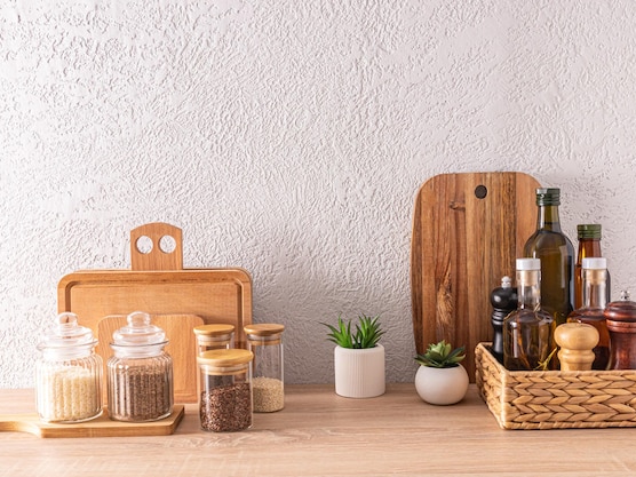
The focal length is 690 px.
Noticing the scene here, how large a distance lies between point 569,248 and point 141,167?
0.77m

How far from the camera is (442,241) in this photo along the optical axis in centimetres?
125

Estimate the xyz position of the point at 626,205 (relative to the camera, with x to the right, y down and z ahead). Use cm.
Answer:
(57, -6, 127)

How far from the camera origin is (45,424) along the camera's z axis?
1.02 m

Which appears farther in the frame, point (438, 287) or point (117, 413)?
point (438, 287)

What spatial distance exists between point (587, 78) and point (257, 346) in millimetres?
768

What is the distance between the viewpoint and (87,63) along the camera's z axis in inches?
49.9

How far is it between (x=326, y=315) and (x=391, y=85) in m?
0.44

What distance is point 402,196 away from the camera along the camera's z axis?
1269 mm

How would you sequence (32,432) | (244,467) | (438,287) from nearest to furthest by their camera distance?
(244,467)
(32,432)
(438,287)

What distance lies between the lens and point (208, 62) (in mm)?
1263

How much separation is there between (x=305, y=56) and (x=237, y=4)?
157 mm

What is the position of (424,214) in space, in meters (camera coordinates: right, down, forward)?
(0.19, -0.04, 1.24)

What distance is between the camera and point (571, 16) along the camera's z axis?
1250 millimetres

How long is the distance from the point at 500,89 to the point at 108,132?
0.72 metres

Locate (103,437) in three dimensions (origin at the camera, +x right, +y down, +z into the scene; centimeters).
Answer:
(-31, 29, 100)

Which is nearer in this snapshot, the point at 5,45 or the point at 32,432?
the point at 32,432

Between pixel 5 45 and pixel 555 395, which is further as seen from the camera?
pixel 5 45

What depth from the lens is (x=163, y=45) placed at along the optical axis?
1.26 meters

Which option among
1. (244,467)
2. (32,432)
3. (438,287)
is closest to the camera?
(244,467)

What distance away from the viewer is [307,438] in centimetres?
97

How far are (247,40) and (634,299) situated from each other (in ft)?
2.83

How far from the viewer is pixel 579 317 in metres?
1.06
